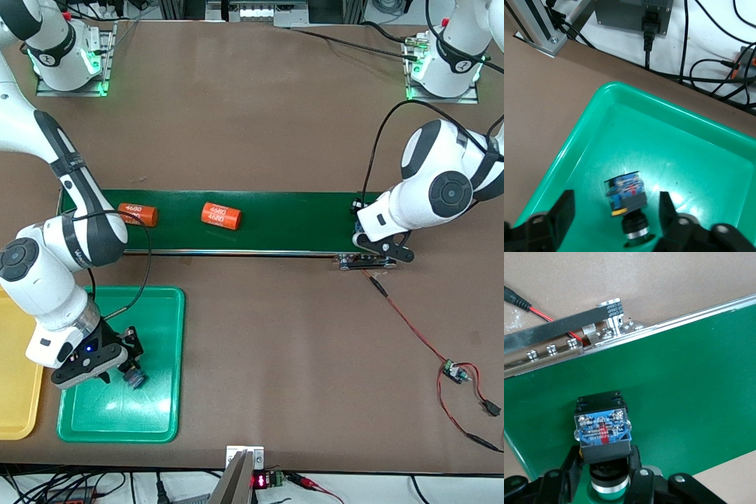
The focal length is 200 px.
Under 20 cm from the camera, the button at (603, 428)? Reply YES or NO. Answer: YES
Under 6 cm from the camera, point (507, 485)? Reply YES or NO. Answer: NO
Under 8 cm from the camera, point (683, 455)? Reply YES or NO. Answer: NO
